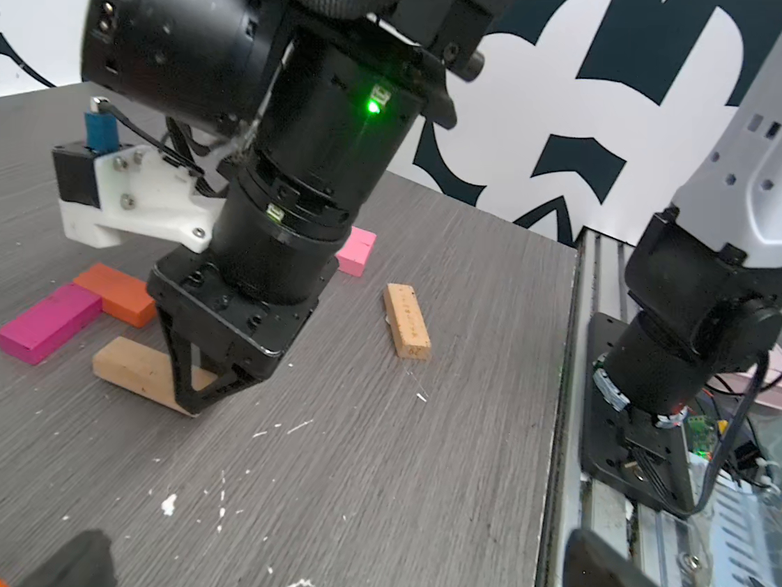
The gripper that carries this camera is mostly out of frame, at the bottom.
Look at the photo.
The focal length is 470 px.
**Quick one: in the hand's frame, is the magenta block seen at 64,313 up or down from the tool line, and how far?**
Down 0.067 meters

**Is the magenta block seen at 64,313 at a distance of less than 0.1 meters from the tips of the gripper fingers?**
No

